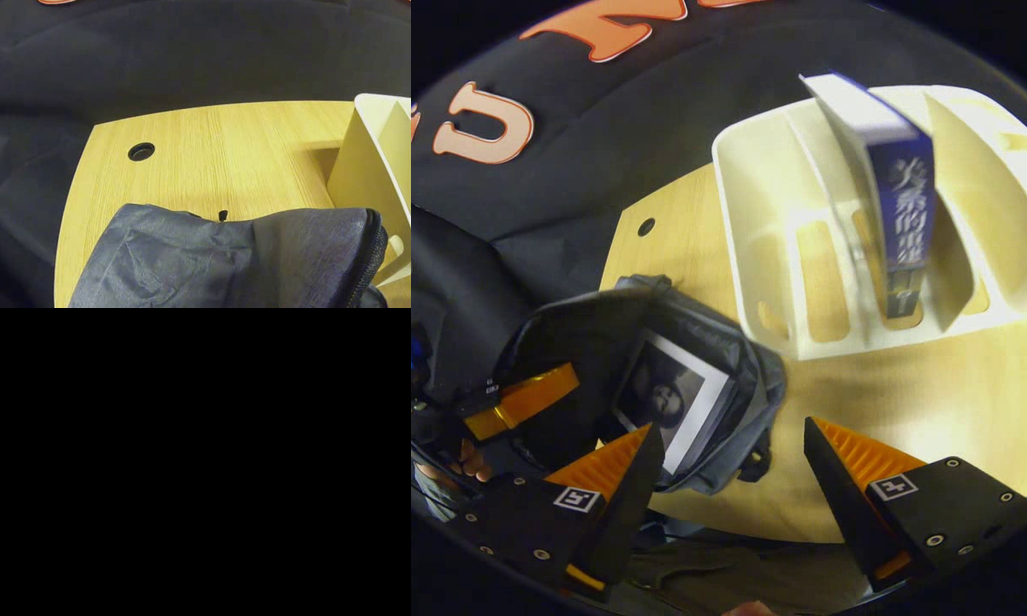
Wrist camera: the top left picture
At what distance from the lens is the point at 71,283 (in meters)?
0.360

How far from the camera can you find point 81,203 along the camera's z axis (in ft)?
1.612

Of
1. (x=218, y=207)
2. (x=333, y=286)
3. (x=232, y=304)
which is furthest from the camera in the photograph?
(x=218, y=207)

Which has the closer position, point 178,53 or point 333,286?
point 333,286

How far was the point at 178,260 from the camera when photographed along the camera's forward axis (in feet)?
1.060

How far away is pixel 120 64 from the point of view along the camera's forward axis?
0.531m

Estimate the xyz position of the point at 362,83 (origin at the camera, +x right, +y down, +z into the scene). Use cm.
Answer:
(39.0, -23.6, 58.3)

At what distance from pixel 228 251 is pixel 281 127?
1.231ft

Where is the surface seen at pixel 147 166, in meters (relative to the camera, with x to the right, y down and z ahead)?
(-0.122, 0.025, 0.538)

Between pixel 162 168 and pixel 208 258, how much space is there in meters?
0.257

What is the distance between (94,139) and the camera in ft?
2.135

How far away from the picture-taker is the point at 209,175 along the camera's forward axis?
19.45 inches

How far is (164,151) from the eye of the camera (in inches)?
22.21

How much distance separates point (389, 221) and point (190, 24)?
518 mm

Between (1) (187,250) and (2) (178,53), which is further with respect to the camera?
(2) (178,53)

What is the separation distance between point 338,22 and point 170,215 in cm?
53.7

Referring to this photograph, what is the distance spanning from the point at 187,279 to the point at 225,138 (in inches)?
13.95

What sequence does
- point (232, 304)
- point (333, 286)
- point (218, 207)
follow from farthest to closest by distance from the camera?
point (218, 207), point (232, 304), point (333, 286)

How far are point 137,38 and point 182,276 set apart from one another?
19.54 inches

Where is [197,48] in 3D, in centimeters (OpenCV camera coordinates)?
(-3.2, -25.6, 52.0)

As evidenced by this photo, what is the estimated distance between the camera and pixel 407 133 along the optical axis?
299 millimetres

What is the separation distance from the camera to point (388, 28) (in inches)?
16.84

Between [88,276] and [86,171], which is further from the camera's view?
[86,171]
